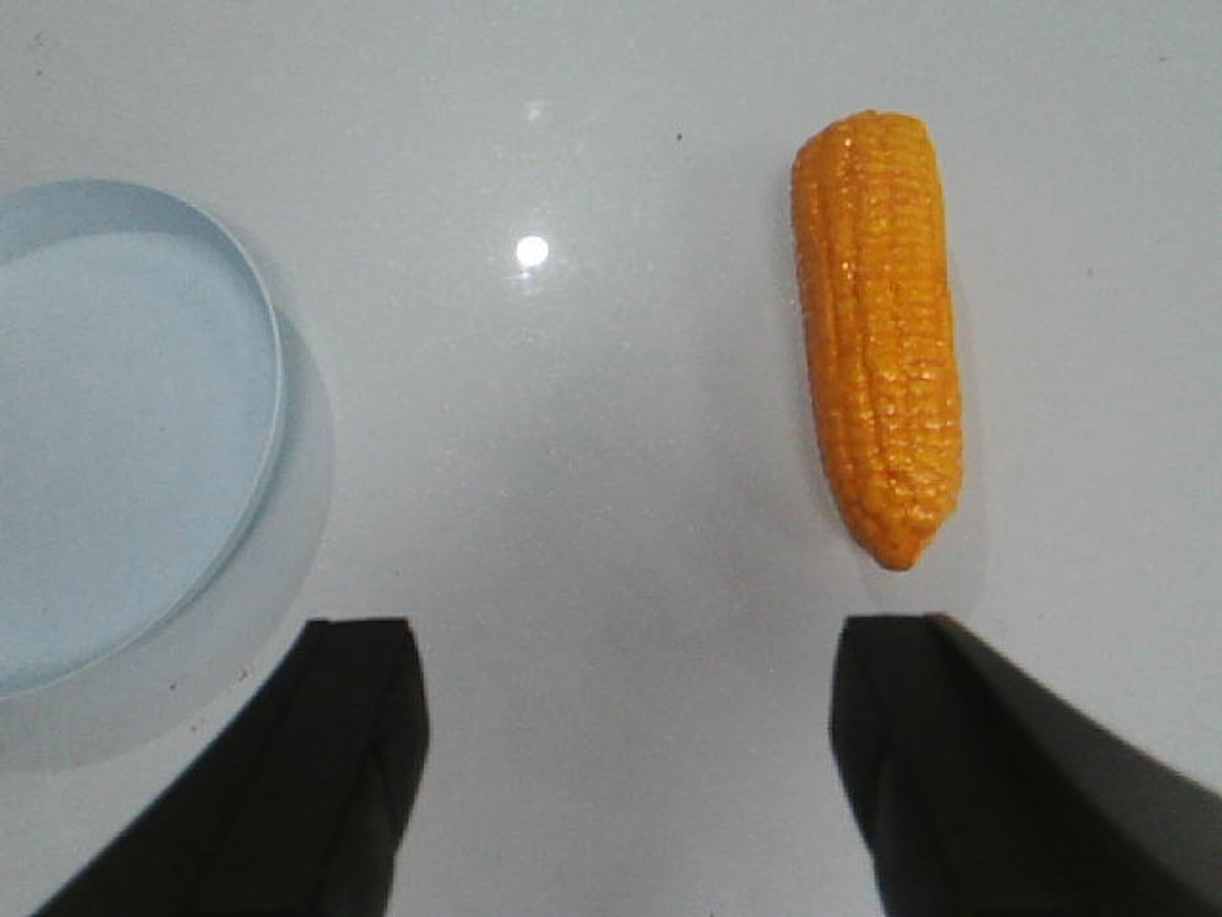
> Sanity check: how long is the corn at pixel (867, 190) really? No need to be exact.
0.13 meters
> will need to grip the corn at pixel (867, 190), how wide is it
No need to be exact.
0.04 meters
